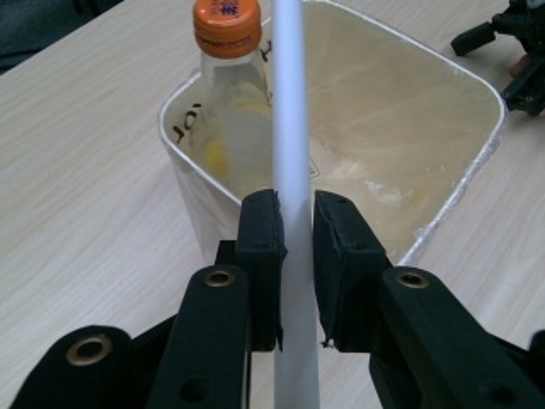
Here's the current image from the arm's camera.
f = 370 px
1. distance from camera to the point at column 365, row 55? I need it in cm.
About 26.4 cm
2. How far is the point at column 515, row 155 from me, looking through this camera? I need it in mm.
About 372 mm
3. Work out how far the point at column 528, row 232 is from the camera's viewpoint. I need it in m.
About 0.337 m
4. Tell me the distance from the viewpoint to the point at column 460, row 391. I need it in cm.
About 4.8 cm
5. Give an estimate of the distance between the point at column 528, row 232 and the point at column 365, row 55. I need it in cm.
About 22.3 cm
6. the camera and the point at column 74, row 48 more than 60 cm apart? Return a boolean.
False
